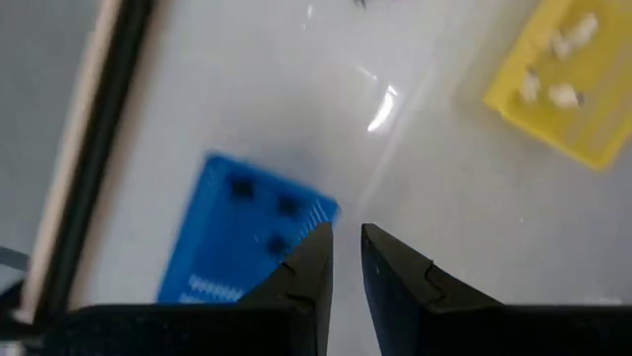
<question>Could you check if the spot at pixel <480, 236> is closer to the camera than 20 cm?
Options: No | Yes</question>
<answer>No</answer>
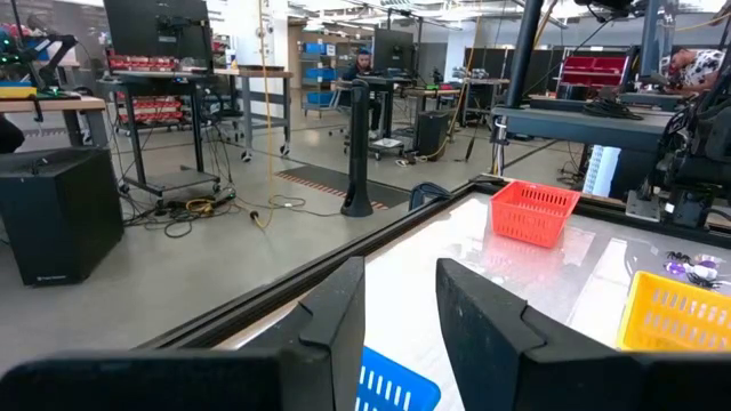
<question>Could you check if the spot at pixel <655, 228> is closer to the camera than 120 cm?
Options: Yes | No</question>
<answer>Yes</answer>
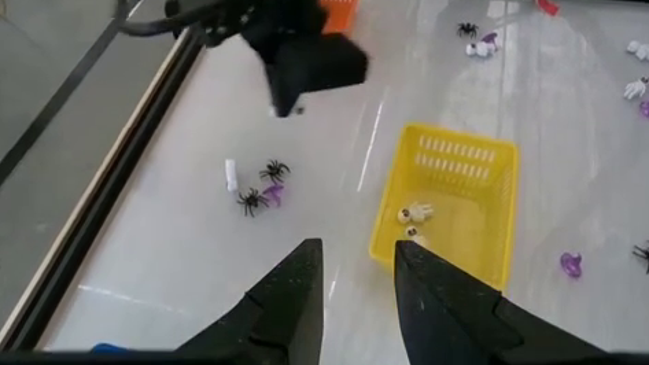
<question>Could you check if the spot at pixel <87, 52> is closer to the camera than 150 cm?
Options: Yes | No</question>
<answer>No</answer>
